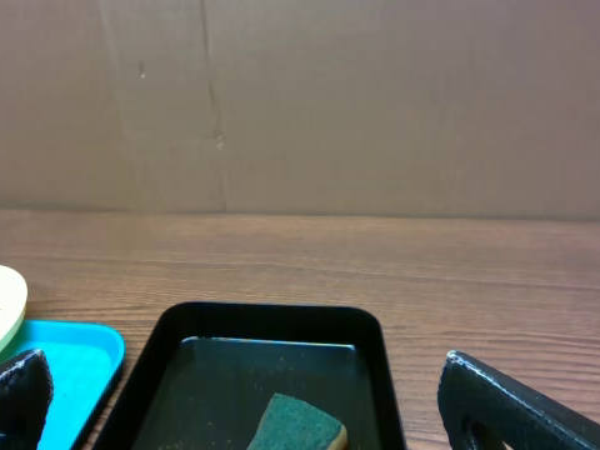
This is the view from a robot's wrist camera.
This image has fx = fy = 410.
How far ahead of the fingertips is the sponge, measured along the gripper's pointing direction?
4.2in.
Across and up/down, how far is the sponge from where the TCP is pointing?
Right 1.3in and down 6.1in.
